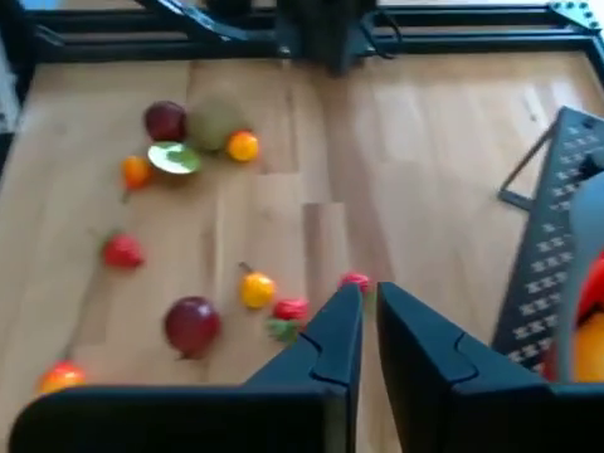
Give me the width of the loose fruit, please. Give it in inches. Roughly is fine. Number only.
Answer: 2
